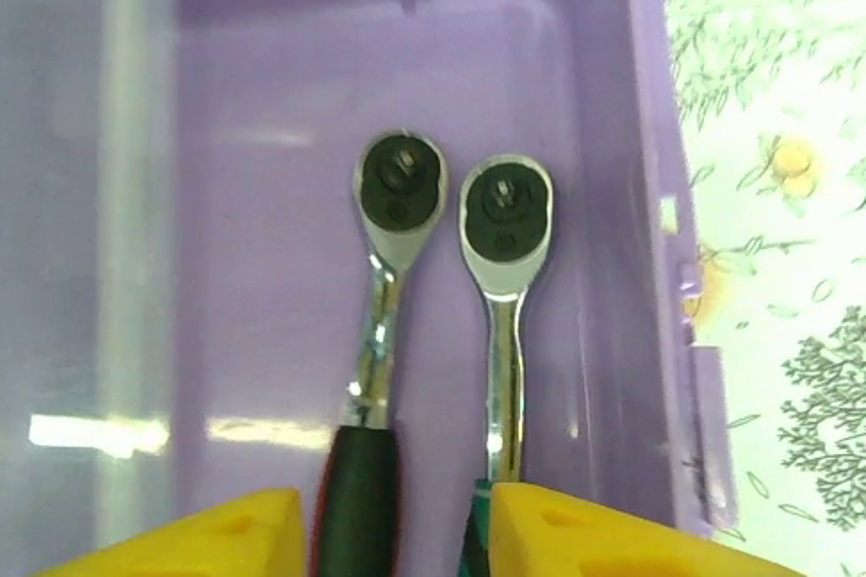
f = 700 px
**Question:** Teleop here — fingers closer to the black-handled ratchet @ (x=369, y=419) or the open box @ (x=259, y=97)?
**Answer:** black-handled ratchet

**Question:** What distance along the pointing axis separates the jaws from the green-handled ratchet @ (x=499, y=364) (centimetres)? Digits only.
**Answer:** 8.9

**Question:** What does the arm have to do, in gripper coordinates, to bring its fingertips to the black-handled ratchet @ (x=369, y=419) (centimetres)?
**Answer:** left: 0.6, down: 5.2 and forward: 8.7

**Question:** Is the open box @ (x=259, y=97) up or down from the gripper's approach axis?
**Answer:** up

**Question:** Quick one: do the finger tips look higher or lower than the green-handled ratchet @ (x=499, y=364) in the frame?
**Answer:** lower

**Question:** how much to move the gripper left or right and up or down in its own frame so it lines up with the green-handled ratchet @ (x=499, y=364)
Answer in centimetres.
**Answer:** right: 3.0 and down: 3.5

